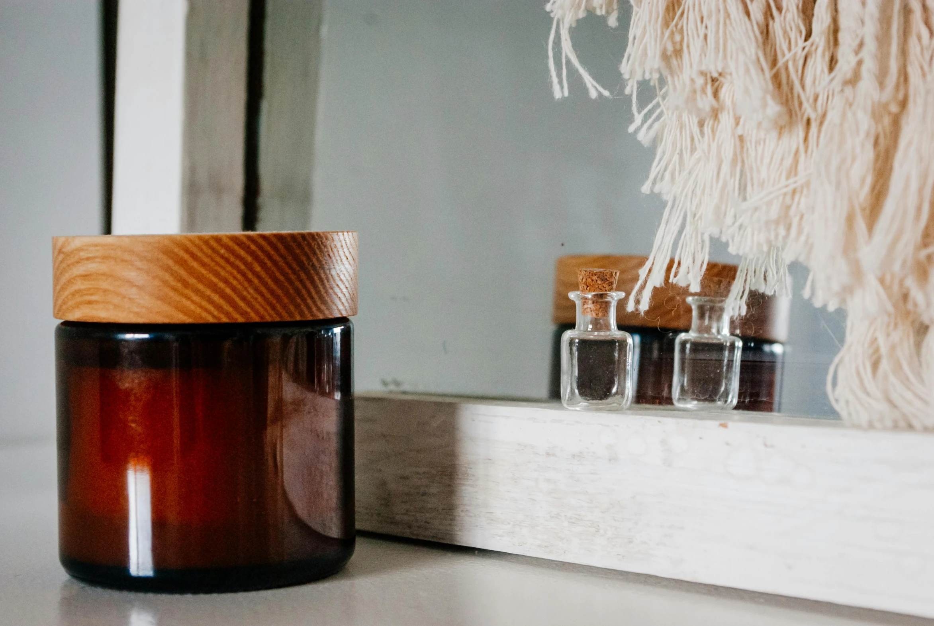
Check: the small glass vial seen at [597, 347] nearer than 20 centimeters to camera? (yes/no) No.
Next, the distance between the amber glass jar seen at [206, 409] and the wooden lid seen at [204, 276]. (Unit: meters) 0.029 meters.
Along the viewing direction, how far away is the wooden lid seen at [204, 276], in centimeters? 28.3 centimeters.
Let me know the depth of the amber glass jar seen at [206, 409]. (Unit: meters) 0.283 meters.
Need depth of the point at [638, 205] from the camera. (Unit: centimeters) 34.2 centimeters.
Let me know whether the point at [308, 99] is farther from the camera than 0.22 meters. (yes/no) Yes.
